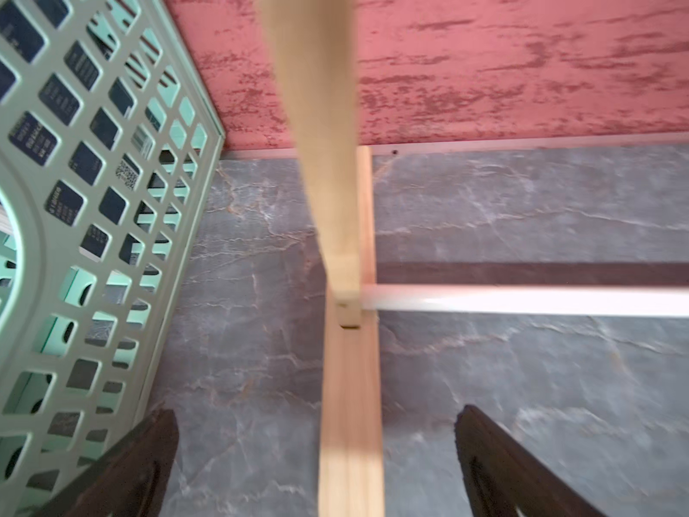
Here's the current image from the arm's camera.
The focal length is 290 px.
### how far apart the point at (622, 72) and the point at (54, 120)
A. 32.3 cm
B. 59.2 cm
A

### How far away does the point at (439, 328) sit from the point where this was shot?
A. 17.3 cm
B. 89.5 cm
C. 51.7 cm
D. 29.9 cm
A

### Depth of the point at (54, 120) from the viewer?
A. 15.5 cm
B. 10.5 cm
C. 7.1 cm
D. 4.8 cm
B

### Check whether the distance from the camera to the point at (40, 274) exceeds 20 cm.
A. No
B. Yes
A

